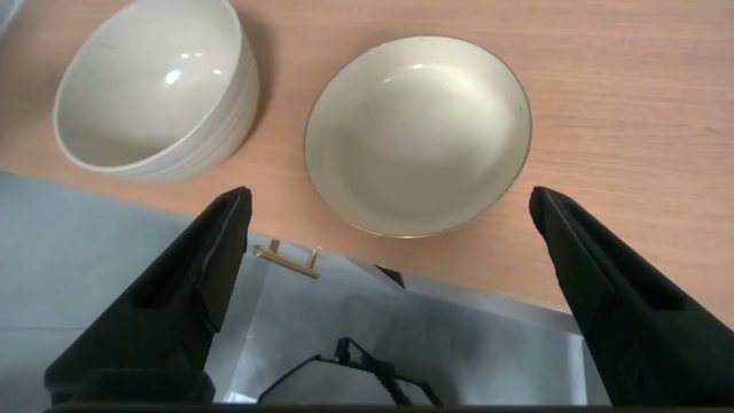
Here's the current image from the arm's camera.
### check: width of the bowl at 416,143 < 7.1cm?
No

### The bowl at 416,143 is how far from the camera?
27.9cm

